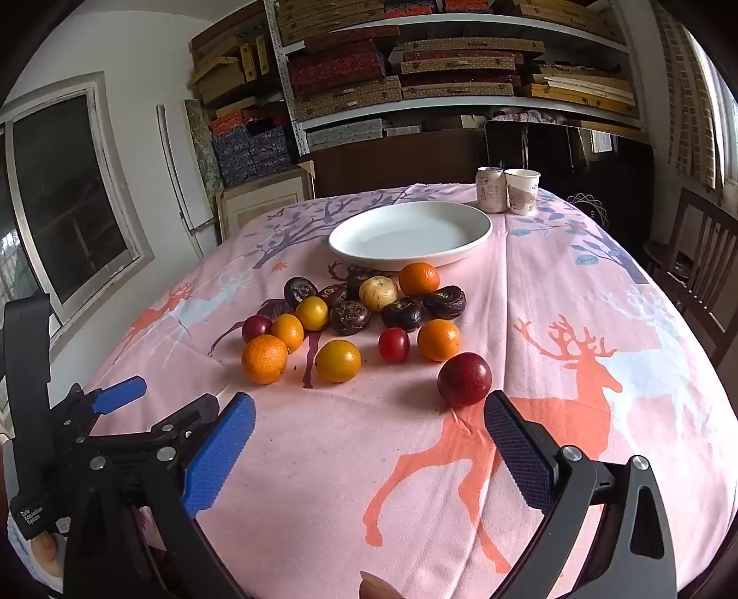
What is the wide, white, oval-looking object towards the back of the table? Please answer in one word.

Plate

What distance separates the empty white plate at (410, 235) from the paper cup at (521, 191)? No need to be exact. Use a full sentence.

Measured point to point, the empty white plate at (410, 235) and the paper cup at (521, 191) are 10 inches apart.

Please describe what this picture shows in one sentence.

A black gripper with blue pads is held over a table with a pink deer-patterned cloth, on which there are assorted round fruits, several dark wrinkled items, an empty white plate and two cups, with shelves of boxes behind.

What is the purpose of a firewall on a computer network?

A firewall monitors network traffic and blocks connections that its security rules do not permit.

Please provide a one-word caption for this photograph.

Fruit

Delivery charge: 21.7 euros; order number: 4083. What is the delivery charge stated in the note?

The delivery charge is 21.7 euros.

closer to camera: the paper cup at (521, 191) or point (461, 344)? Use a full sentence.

From the camera's viewpoint, the closer of the paper cup at (521, 191) and point (461, 344) is point (461, 344).

